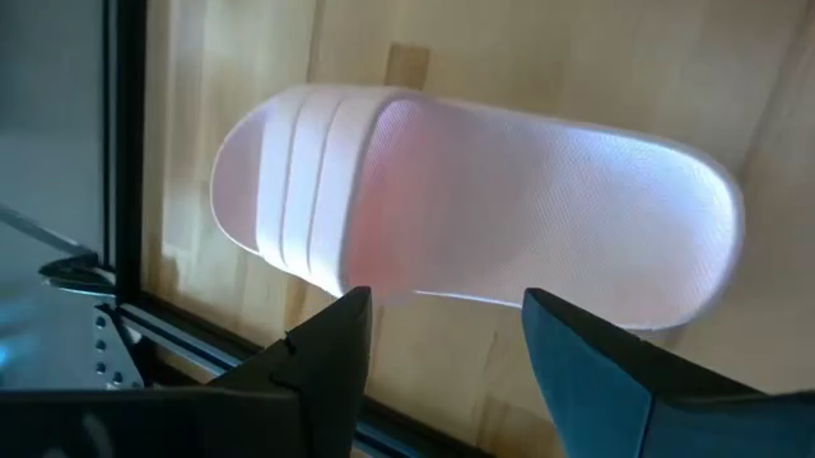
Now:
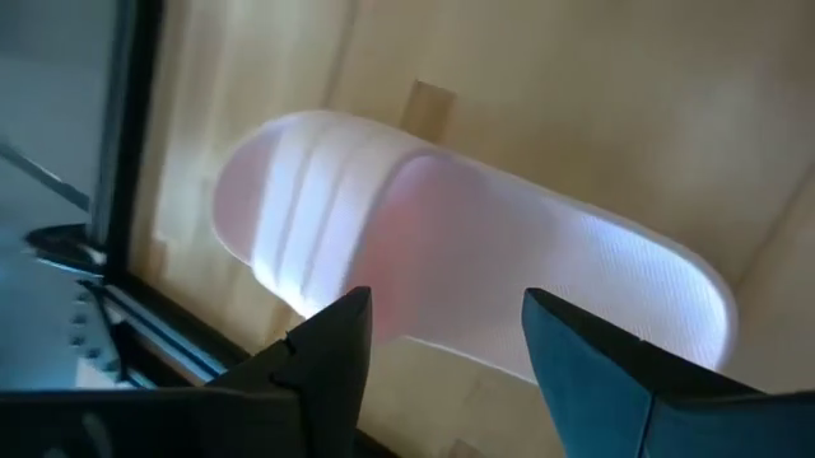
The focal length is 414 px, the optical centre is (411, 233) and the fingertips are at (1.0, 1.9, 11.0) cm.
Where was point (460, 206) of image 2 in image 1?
[449, 149]
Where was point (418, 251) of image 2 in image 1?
[414, 201]
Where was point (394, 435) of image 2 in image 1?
[420, 404]
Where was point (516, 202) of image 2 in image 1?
[503, 134]
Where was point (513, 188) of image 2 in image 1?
[499, 121]
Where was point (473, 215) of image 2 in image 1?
[463, 156]
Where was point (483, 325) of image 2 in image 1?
[490, 264]
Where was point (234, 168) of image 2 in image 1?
[229, 156]
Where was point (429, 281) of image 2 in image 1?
[431, 230]
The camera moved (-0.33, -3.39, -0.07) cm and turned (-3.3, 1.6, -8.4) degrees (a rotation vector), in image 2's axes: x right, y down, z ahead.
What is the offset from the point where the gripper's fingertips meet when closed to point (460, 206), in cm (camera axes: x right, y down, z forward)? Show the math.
Match in image 1: (449, 149)
Lens distortion: small
With the camera's turn undone = (449, 149) rotated by (3.3, -1.6, 8.4) degrees = (452, 130)
Shift in y = 130 − 206 = -76 px
Pixels from centre = 130 − 233 = -103 px
Depth = (focal length × move down − pixels from centre × move ahead) / shift = (414 × (-3.39) − (-103) × (-0.07)) / (-76) = (-1403.46 − 7.21) / (-76) = -1410.67 / (-76) = 18.6 cm
Right of the camera = (x − centre x) × depth / focal length = (460 − 411) × 18.6 / 414 = 2.2 cm
Down from the camera = (y − centre y) × depth / focal length = (206 − 233) × 18.6 / 414 = -1.2 cm
From the fingertips = (right, down, depth) − fingertips = (2.2, -1.2, 18.6) − (1.0, 1.9, 11.0) = (1.2, -3.1, 7.6) cm
Is that point where the fingertips would close? no
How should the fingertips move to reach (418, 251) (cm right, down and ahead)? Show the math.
Match in image 1: (414, 201)
Lens distortion: small
With the camera's turn undone = (414, 201) rotated by (3.3, -1.6, 8.4) degrees = (409, 177)
Shift in y = 177 − 251 = -74 px
Pixels from centre = 177 − 233 = -56 px
Depth = (focal length × move down − pixels from centre × move ahead) / shift = (414 × (-3.39) − (-56) × (-0.07)) / (-74) = (-1403.46 − 3.92) / (-74) = -1407.38 / (-74) = 19.0 cm
Right of the camera = (x − centre x) × depth / focal length = (418 − 411) × 19.0 / 414 = 0.3 cm
Down from the camera = (y − centre y) × depth / focal length = (251 − 233) × 19.0 / 414 = 0.8 cm
From the fingertips = (right, down, depth) − fingertips = (0.3, 0.8, 19.0) − (1.0, 1.9, 11.0) = (-0.7, -1.1, 8.0) cm
Is that point where the fingertips would close? no
